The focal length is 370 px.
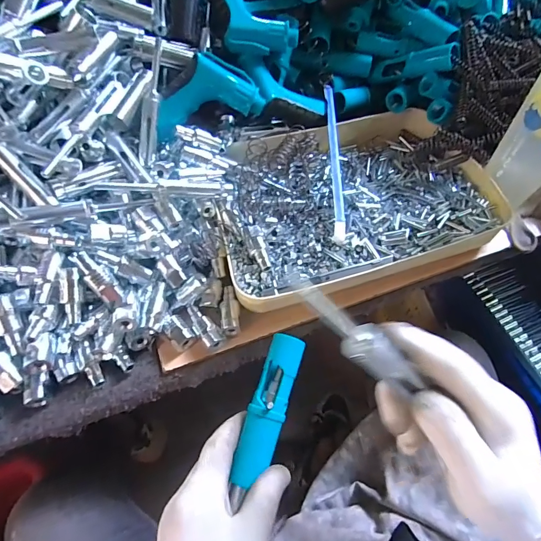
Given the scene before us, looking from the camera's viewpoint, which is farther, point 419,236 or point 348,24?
point 348,24

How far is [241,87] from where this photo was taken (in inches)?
16.07

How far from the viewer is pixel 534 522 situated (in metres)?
0.20

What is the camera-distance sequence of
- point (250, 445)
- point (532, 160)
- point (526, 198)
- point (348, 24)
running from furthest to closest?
point (348, 24) > point (526, 198) > point (532, 160) > point (250, 445)

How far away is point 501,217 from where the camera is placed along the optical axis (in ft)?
1.37

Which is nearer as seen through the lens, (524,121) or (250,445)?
(250,445)

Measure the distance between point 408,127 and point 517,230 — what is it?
0.20 m

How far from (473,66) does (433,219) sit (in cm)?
19.7

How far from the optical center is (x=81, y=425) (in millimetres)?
362

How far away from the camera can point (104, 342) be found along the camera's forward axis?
34.7 centimetres

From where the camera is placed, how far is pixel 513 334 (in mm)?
629

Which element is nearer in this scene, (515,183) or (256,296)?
(256,296)

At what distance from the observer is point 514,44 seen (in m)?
0.46

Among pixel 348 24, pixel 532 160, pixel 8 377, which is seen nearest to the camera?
pixel 8 377

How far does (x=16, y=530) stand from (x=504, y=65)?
76.8 centimetres

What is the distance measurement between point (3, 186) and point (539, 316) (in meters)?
0.85

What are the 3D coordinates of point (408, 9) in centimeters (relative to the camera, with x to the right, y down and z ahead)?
(18.3, -34.5, 48.1)

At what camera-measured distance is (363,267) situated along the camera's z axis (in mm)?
371

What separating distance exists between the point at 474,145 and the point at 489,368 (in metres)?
0.32

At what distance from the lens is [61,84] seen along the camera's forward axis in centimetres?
38.1

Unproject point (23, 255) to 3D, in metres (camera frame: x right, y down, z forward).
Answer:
(-0.239, -0.015, 0.374)

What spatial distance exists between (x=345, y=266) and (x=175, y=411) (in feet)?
2.27

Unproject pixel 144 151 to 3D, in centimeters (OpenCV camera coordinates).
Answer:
(-13.4, -12.8, 40.3)
